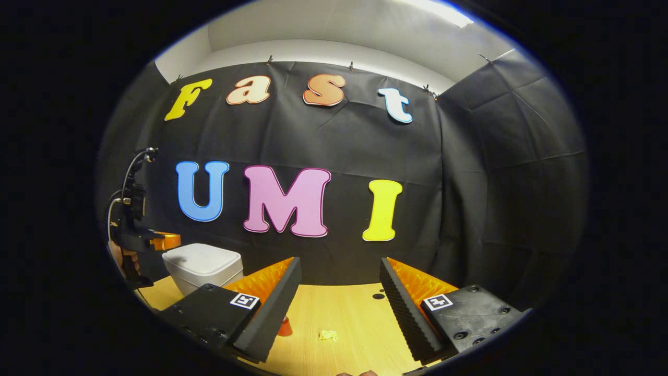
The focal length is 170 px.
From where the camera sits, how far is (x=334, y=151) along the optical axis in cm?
64.8

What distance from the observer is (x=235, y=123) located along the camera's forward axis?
57.5cm

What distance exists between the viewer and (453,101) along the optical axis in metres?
0.659

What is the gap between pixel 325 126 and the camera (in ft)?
2.137

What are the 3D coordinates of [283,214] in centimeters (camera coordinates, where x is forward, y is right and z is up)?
(59.9, -19.8, -9.4)

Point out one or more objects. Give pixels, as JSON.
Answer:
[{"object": "pop can", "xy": [285, 327]}, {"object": "crumpled paper", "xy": [327, 335]}, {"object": "garbage bin", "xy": [201, 266]}]

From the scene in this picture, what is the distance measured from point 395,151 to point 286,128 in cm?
49.0

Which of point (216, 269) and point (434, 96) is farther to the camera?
point (434, 96)

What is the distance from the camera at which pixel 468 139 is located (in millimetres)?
594

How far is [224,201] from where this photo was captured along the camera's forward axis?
56.0 cm

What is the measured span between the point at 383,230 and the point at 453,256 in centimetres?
42.0

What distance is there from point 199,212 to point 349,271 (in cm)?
73.1

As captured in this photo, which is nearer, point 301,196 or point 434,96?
point 301,196

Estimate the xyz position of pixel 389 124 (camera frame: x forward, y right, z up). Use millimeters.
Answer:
(710, 260, 374)

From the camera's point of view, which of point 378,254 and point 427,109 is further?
point 427,109

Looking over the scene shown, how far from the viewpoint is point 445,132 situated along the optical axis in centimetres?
73.4

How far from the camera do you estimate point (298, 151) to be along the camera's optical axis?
0.619 m

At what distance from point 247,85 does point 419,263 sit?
138.8cm
